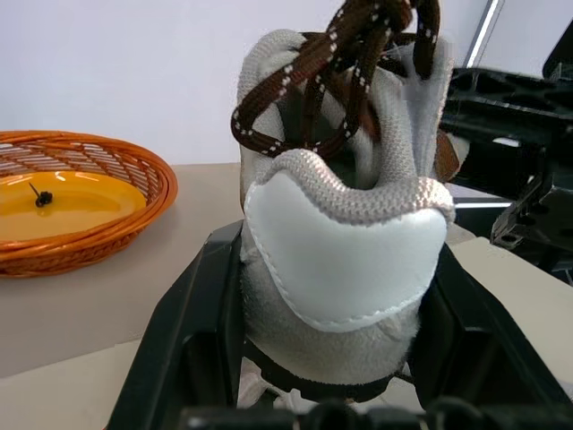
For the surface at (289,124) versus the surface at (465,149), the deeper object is the surface at (465,149).
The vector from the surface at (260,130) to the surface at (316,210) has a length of 27 mm.
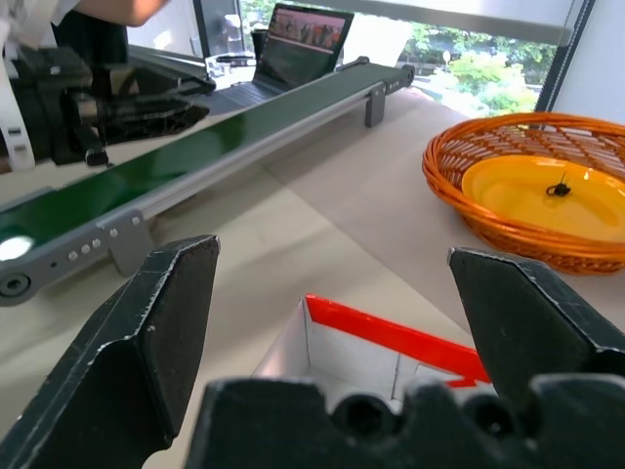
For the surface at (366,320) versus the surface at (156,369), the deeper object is the surface at (366,320).
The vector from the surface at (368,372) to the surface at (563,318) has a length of 223 mm.
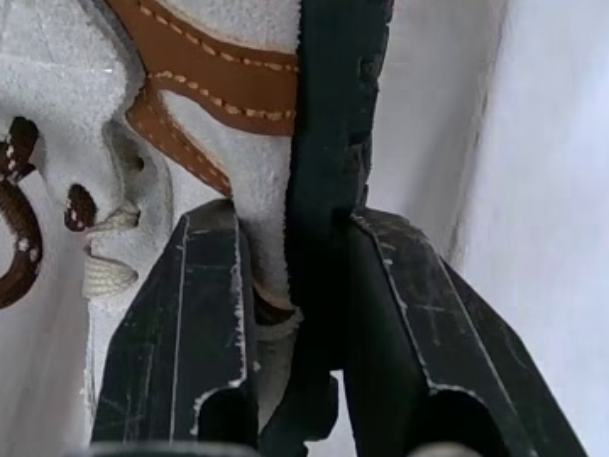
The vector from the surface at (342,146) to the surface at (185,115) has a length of 21 mm.
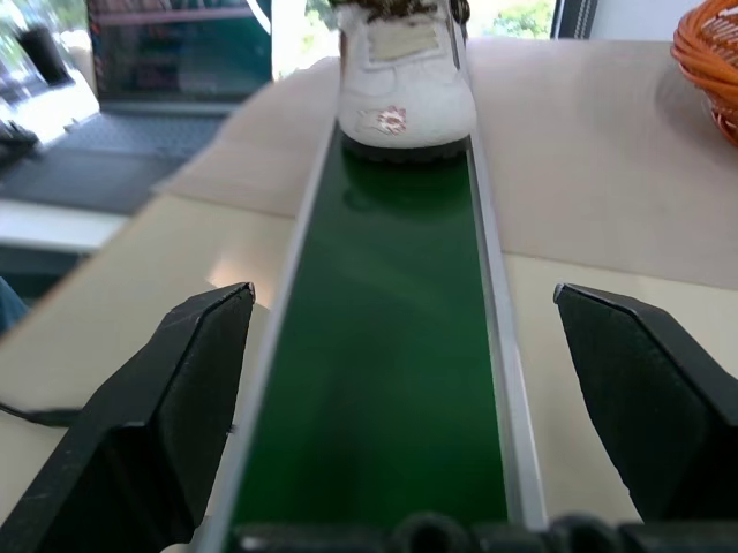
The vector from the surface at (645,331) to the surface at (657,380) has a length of 8 mm.
